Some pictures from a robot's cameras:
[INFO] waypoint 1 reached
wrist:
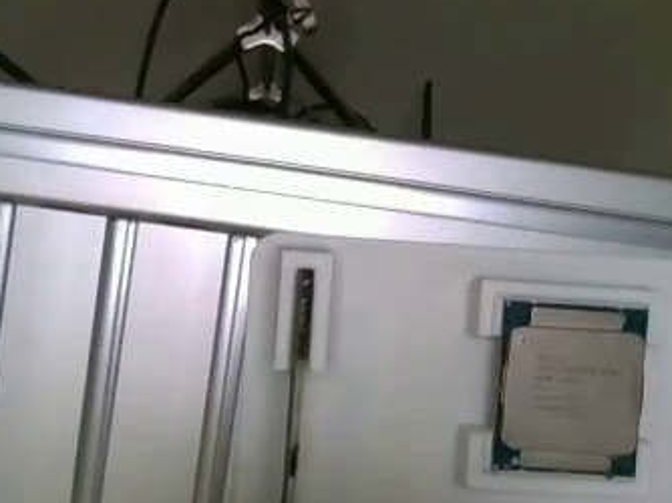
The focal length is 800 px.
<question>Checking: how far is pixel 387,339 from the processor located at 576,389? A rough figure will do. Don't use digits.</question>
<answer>six centimetres</answer>
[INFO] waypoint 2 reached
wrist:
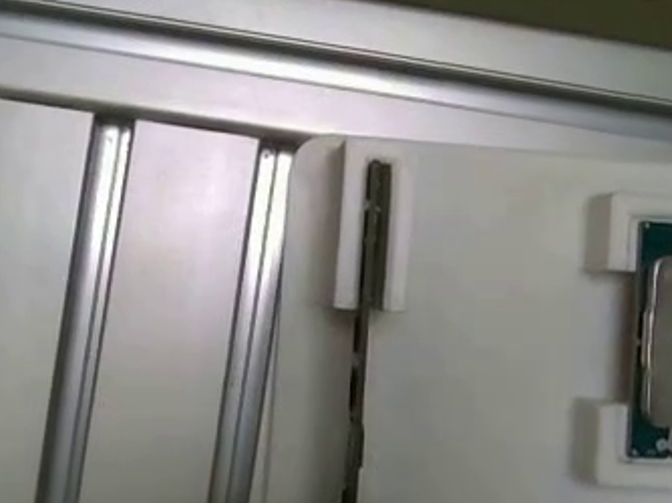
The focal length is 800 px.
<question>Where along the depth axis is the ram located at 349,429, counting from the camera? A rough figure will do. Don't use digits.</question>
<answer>eighteen centimetres</answer>
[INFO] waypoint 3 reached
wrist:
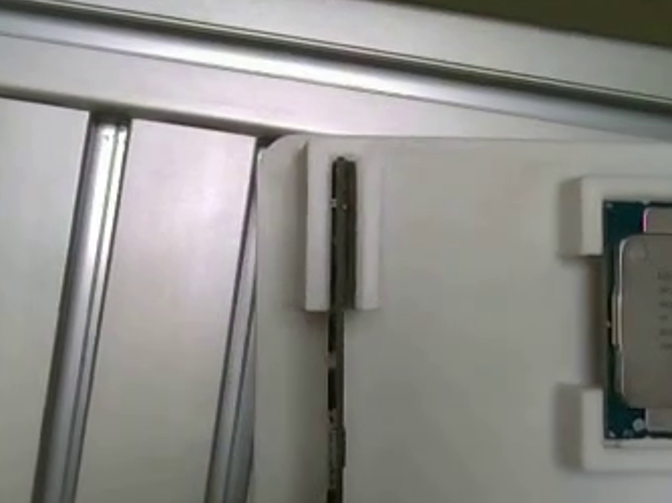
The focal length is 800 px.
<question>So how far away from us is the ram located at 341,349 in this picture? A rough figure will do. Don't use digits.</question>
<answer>seventeen centimetres</answer>
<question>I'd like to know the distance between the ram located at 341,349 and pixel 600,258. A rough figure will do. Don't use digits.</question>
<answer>six centimetres</answer>
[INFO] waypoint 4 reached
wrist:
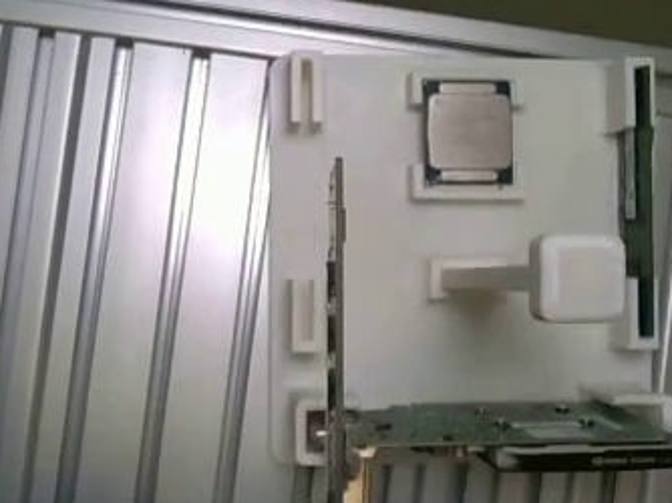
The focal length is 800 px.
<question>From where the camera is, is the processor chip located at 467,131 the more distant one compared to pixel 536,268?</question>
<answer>yes</answer>
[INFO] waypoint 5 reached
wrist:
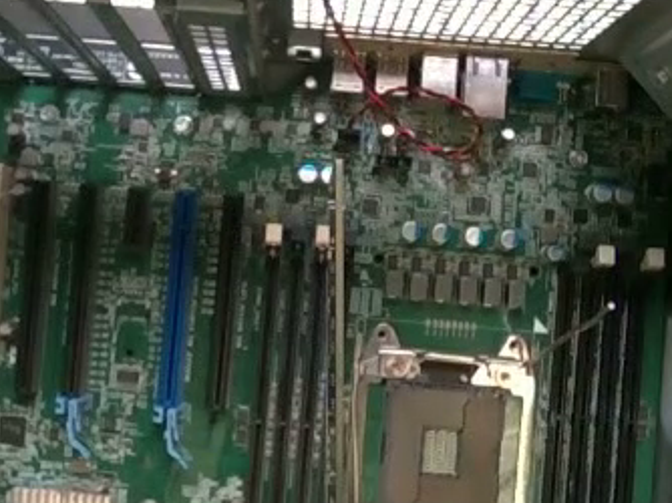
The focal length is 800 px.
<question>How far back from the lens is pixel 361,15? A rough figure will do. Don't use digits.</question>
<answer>twenty-nine centimetres</answer>
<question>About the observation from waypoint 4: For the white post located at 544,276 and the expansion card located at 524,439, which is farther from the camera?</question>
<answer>the expansion card</answer>
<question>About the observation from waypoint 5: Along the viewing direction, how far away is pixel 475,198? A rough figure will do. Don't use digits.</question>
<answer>thirty-five centimetres</answer>
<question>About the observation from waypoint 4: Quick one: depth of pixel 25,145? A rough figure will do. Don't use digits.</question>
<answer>thirty-nine centimetres</answer>
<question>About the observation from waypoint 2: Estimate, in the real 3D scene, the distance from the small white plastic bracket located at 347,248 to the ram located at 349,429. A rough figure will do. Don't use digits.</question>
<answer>four centimetres</answer>
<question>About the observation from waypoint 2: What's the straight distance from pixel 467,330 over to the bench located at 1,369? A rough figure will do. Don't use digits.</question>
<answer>eleven centimetres</answer>
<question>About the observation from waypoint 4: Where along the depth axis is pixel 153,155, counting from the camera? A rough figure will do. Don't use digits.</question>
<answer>forty centimetres</answer>
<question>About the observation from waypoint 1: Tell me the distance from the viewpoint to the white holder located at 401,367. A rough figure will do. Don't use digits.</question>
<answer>twenty-five centimetres</answer>
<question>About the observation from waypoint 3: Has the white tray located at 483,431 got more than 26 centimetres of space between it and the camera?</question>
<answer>no</answer>
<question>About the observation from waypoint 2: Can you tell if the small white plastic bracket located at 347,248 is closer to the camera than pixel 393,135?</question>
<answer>yes</answer>
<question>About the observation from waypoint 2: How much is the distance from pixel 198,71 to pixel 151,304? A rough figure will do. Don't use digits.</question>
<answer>six centimetres</answer>
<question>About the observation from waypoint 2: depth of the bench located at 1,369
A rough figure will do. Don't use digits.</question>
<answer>eighteen centimetres</answer>
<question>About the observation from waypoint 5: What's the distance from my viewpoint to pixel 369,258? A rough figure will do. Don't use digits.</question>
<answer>thirty-four centimetres</answer>
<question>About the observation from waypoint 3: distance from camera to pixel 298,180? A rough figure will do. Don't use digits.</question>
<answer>eighteen centimetres</answer>
